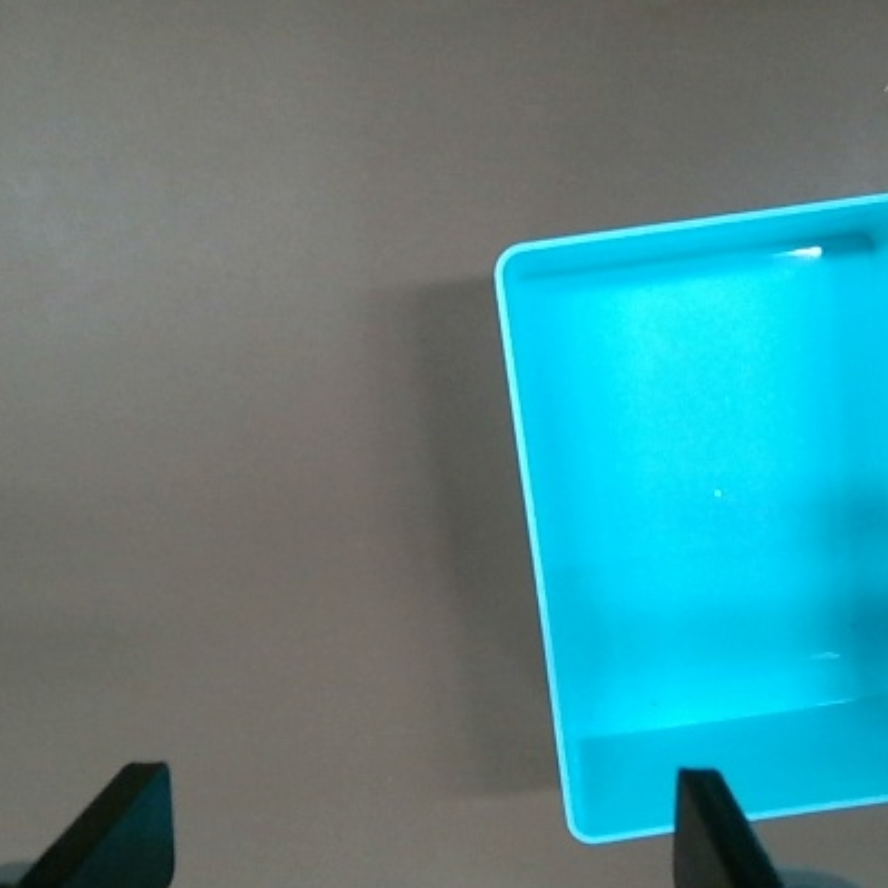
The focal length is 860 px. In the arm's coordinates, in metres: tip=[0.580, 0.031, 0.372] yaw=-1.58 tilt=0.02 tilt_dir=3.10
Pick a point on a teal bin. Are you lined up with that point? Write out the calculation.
Teal bin: at (757, 455)
Spot straight below the gripper: (465, 489)
Error right in the picture ≈ 0.178 m
Error up in the picture ≈ 0.019 m
Picture right, in the arm's axes = (cos(yaw), sin(yaw)) = (cos(-1.58), sin(-1.58)) = (-0.009, -1.000)
Picture up, in the arm's axes = (-sin(yaw), cos(yaw)) = (1.000, -0.009)
Move = error right × picture right + error up × picture up = 0.178 × (-0.009, -1.000) + 0.019 × (1.000, -0.009) = (0.017, -0.178) m
New position = tip + move = (0.580, 0.031) + (0.017, -0.178) = (0.597, -0.147) m
Length of the move = √(0.017² + (-0.178)²) = 0.179 m
Lined up (within 0.02 m)? 0.179 ≥ 0.02, so no
